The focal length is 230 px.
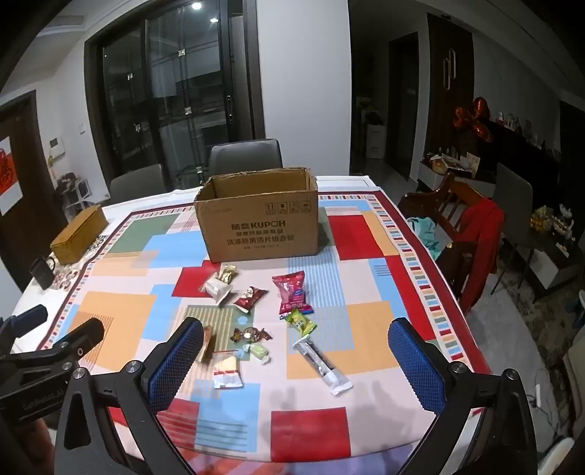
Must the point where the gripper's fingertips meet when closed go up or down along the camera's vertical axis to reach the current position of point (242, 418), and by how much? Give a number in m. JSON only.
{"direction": "down", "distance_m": 0.186}

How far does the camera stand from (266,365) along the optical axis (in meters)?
0.302

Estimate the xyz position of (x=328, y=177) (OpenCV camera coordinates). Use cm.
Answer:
(12.8, -28.9, 84.4)

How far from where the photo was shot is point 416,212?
0.846m

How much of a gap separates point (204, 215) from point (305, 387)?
341mm

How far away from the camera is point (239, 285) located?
428 mm

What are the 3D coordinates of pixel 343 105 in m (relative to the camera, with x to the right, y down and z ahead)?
(0.324, -0.991, 1.272)

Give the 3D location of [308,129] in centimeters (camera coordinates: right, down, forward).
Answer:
(8.5, -84.1, 138.7)

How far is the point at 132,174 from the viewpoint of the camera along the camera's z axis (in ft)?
2.912

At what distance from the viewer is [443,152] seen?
2.030 metres

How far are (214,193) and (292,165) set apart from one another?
1168 millimetres

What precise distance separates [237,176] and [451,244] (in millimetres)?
621

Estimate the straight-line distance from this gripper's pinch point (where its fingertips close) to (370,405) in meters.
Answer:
0.228

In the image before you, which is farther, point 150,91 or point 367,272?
point 150,91

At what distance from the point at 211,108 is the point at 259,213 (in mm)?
1466

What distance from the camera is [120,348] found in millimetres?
301

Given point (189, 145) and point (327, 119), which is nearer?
point (327, 119)

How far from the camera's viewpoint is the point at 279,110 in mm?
1293

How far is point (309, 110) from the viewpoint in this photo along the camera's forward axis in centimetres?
130.1

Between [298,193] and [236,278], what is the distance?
20.7 centimetres

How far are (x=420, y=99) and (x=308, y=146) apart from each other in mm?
1812

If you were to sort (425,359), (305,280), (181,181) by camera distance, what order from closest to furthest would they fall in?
(425,359) → (305,280) → (181,181)

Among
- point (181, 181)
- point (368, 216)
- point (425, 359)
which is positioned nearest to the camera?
point (425, 359)

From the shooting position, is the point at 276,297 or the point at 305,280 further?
the point at 305,280

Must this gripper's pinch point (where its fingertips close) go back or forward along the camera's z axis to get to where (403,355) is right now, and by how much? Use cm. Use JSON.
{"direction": "back", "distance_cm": 4.0}

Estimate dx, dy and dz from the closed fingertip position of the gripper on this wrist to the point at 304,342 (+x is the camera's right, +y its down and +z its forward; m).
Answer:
(0.011, 0.098, 0.187)

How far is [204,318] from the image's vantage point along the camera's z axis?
1.211 feet
